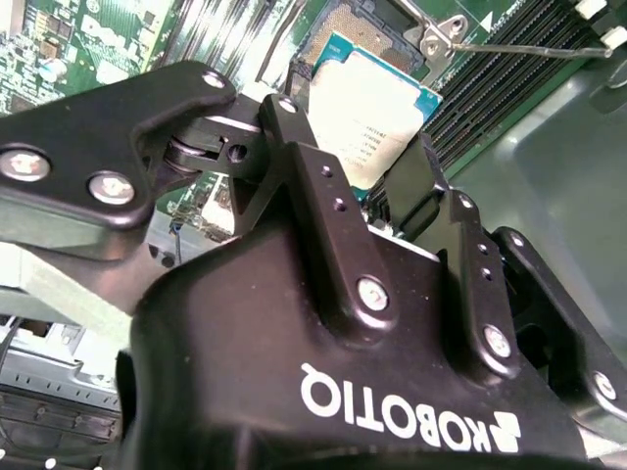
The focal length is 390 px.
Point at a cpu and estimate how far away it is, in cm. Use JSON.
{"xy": [372, 98], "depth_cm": 12.8}
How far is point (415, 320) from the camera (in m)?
0.071
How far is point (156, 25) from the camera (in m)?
0.176
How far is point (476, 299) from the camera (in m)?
0.074
